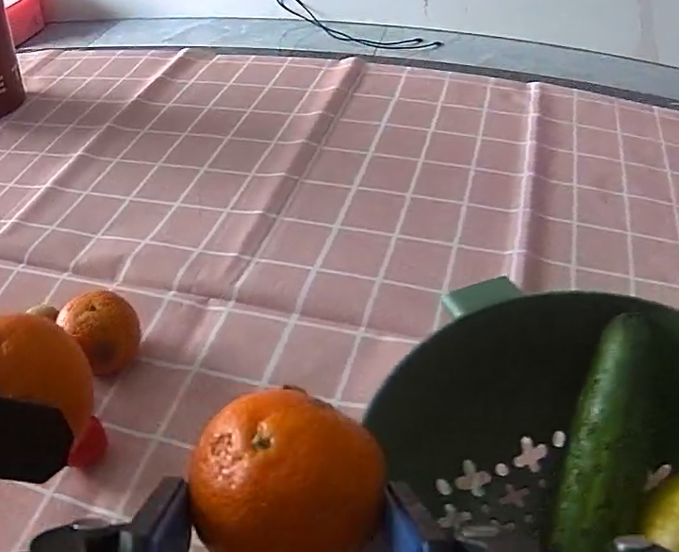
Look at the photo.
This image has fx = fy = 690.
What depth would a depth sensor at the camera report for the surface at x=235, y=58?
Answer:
It's 26.3 in away.
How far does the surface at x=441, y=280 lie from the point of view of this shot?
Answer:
The camera is 16.3 in from the surface at x=441, y=280.
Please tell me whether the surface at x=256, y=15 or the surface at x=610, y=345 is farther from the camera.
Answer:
It's the surface at x=256, y=15.
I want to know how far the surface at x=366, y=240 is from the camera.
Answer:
17.5 in or so.
